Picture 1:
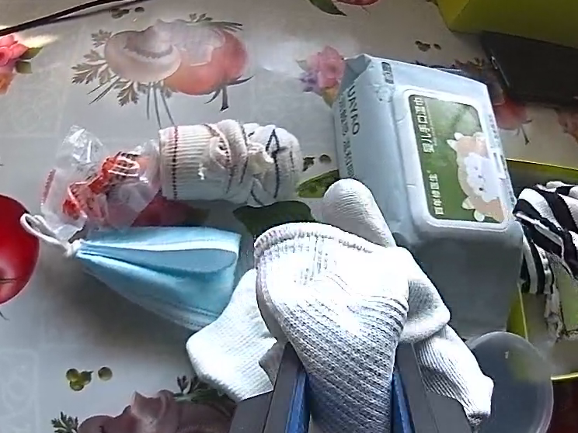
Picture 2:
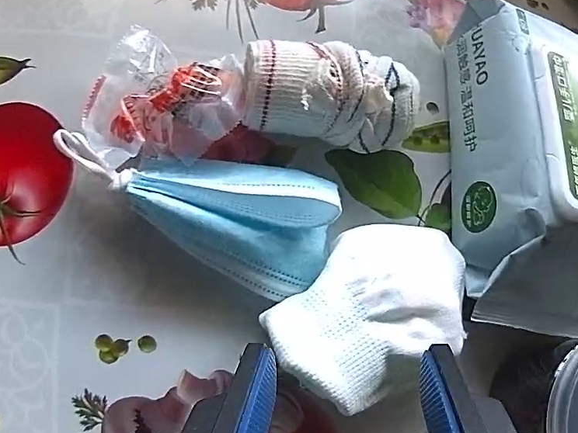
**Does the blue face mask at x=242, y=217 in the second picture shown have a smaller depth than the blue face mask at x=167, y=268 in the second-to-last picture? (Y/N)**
Y.

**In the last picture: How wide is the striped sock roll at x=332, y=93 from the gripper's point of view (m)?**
Around 0.045 m.

